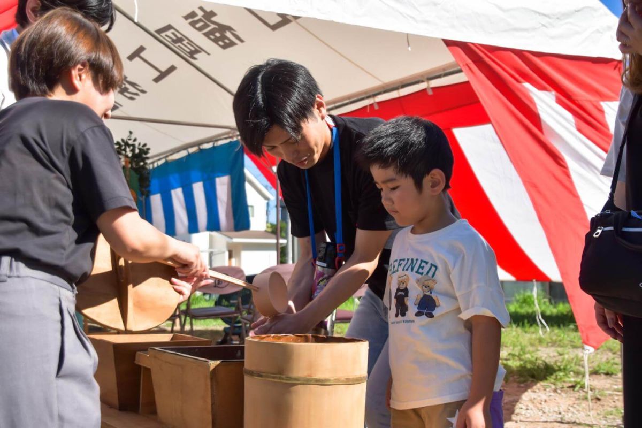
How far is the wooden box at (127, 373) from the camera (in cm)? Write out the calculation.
Edges: (91, 342), (211, 341)
Real size ≈ 34.6 cm
Size in pixels = sqrt((211 - 91)^2 + (342 - 341)^2) = 120 px
Focal length ≈ 630 px
Depth = focal length * real size / size in pixels = 630 * 34.6 / 120 = 181.7 cm
